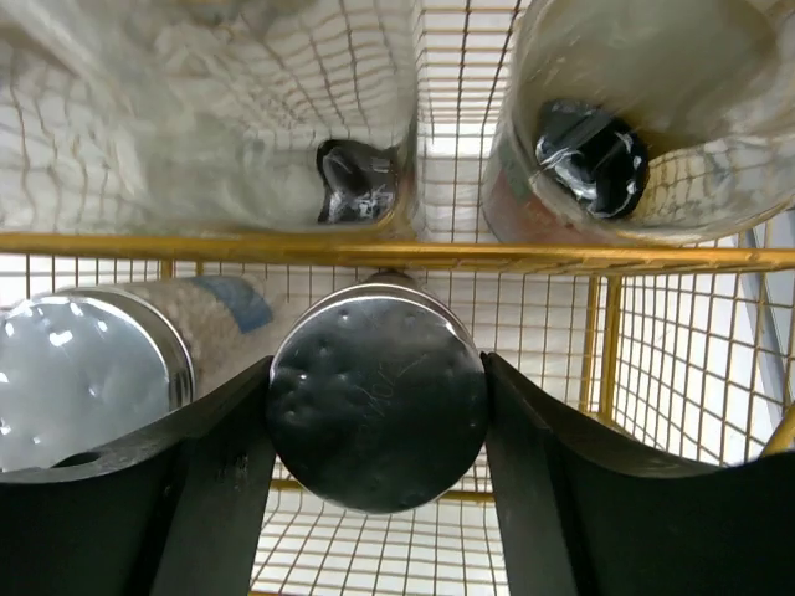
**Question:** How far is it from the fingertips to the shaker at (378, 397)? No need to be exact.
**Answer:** approx 29 millimetres

